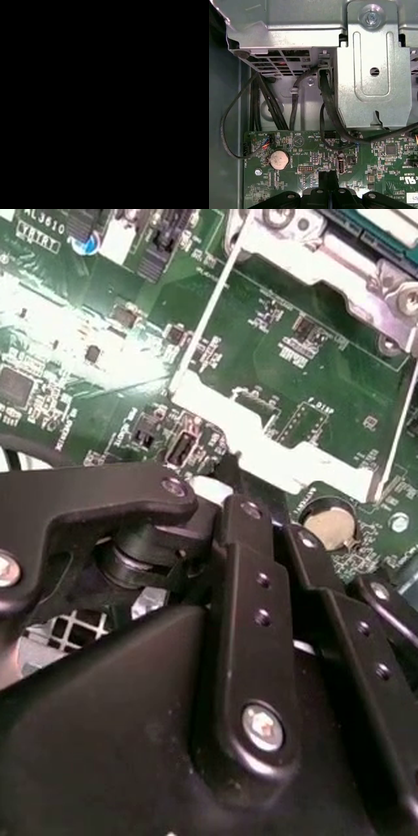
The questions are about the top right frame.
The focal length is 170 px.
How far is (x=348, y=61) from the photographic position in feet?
0.372

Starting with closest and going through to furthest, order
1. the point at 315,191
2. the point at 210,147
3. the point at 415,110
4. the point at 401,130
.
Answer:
the point at 315,191 → the point at 210,147 → the point at 401,130 → the point at 415,110

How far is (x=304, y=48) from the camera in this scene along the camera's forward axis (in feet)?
0.389

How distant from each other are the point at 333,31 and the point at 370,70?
0.036m

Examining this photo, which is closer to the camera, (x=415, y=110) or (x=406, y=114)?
(x=406, y=114)

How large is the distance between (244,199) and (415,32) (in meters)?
0.224

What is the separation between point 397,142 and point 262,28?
176 mm

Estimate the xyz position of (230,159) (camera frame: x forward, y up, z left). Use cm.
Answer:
(16.9, -5.4, 8.1)

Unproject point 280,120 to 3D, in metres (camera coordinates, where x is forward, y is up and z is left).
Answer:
(0.204, -0.018, 0.039)

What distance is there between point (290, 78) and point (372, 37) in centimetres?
11.9

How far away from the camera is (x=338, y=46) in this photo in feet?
0.380

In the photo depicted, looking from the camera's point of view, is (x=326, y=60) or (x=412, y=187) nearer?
(x=326, y=60)

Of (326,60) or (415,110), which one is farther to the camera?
(415,110)

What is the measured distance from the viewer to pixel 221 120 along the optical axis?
0.154m

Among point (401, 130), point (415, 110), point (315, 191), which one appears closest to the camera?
point (315, 191)

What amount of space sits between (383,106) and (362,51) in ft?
0.127

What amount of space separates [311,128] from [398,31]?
134mm

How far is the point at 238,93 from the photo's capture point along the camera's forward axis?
0.605ft

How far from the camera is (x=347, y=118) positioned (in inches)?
4.36

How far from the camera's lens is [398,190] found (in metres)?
0.187

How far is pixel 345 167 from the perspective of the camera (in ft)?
0.622

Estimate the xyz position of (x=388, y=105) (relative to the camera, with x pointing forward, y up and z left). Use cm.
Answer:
(11.1, 0.0, -4.8)

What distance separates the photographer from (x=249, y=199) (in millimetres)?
189
